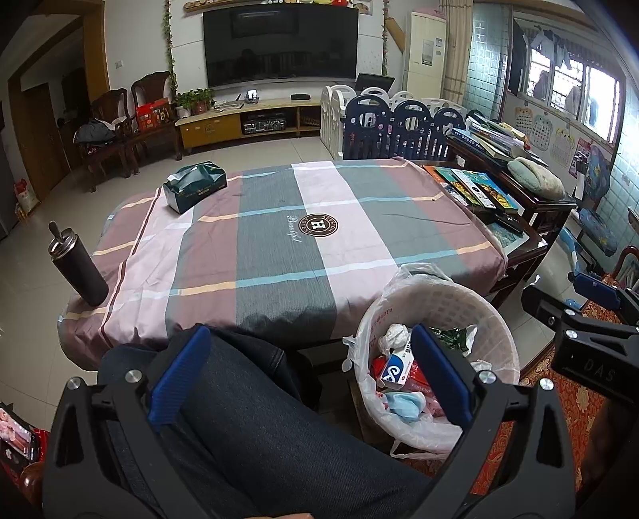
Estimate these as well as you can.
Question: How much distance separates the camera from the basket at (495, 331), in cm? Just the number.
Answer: 32.0

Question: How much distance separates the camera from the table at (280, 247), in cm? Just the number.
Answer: 46.2

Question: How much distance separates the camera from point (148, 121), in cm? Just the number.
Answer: 174.8

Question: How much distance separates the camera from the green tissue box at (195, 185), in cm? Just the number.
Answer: 55.1

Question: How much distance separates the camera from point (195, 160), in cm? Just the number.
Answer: 206.4

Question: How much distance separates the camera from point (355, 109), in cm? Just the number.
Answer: 146.9

